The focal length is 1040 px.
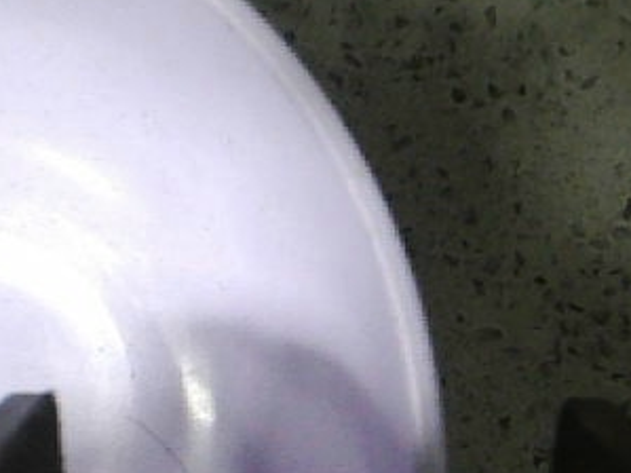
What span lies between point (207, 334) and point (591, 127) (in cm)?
6.8

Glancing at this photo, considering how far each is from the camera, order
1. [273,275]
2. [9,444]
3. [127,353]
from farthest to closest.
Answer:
[127,353], [273,275], [9,444]

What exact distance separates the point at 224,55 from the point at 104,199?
0.041 meters

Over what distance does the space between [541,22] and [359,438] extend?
81 millimetres

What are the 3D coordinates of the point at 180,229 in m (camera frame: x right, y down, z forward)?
(-0.018, -0.001, 0.141)

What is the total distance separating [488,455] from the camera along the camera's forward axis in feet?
0.521

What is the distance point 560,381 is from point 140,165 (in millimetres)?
71

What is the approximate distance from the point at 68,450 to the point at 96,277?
0.98 inches

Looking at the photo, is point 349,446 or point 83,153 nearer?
point 349,446

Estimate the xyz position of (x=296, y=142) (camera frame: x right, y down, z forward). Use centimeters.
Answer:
(-0.2, -1.0, 11.0)

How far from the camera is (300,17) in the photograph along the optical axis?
0.164m

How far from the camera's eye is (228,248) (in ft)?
0.441

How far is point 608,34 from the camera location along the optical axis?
0.538 feet

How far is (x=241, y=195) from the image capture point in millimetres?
127

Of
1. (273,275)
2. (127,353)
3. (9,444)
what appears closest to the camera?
(9,444)

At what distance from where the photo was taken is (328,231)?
112 mm

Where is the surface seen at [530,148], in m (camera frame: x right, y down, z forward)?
(0.034, -0.014, 0.163)

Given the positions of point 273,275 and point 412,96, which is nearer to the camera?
point 273,275

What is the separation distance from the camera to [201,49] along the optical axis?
0.114 meters

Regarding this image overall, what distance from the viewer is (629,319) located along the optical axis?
160 mm

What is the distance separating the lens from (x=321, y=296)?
0.118 meters

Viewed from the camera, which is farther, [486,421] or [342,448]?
[486,421]
